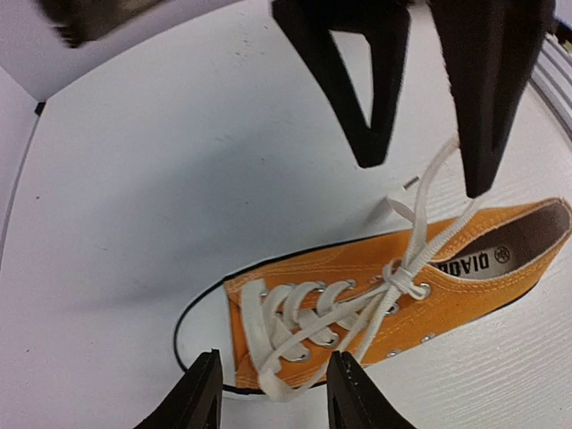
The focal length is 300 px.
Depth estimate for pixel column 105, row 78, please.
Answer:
41.3 cm.
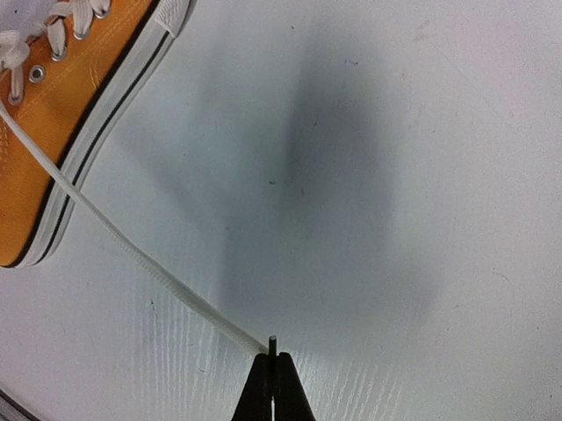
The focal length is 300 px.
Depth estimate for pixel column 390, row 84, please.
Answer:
14.2 cm.
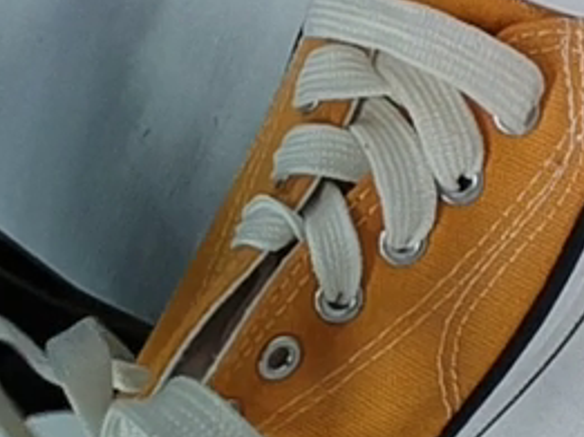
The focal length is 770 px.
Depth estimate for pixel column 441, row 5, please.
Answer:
14.8 cm.
